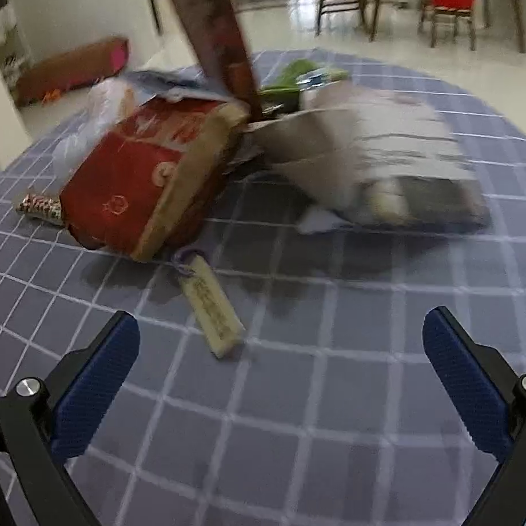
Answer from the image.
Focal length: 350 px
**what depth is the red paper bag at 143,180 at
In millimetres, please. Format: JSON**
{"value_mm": 184}

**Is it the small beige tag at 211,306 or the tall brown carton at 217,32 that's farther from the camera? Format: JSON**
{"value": "tall brown carton"}

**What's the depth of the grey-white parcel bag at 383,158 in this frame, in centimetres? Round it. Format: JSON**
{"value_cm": 18}

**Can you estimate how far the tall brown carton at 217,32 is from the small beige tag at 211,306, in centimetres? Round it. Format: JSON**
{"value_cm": 18}

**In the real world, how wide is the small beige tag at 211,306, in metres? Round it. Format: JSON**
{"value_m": 0.02}

